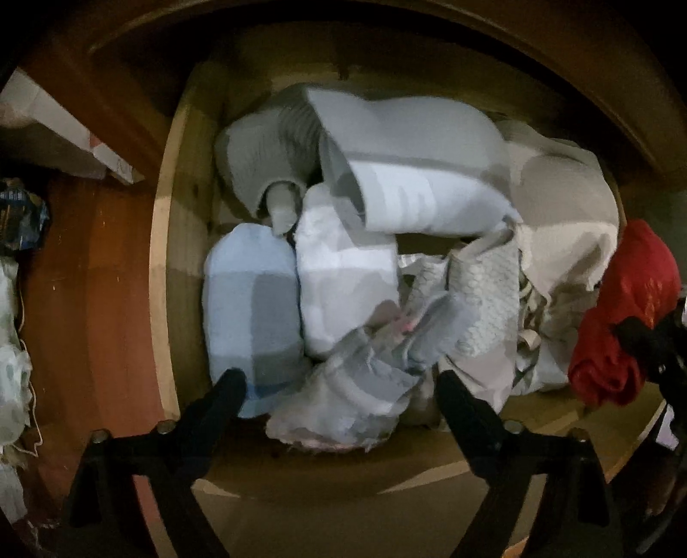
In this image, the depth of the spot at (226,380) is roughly 0.096 meters.
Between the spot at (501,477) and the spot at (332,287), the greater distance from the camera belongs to the spot at (332,287).
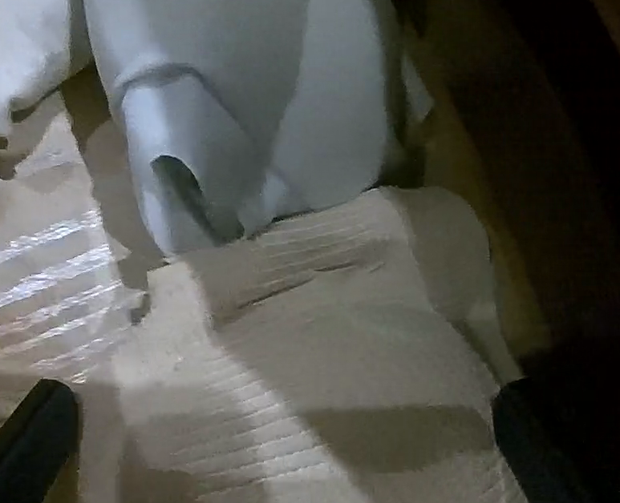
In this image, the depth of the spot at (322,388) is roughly 0.111 meters.
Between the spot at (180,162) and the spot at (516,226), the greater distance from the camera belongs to the spot at (516,226).
